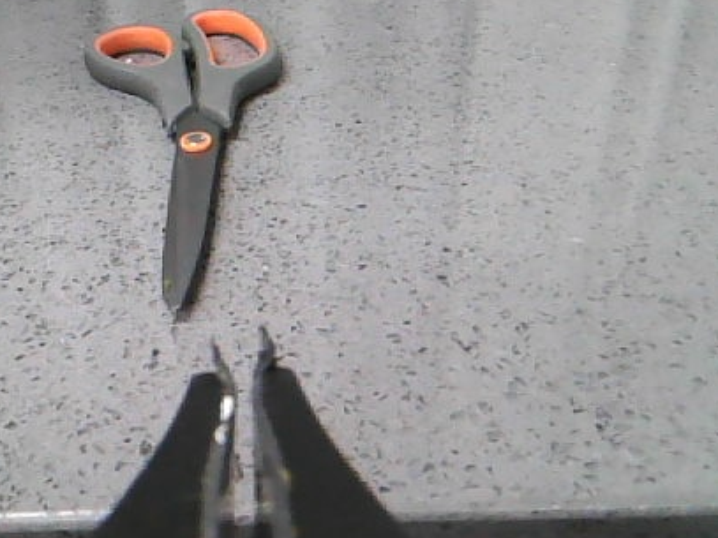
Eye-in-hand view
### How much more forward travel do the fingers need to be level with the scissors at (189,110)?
19.9 cm

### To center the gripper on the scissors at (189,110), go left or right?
left

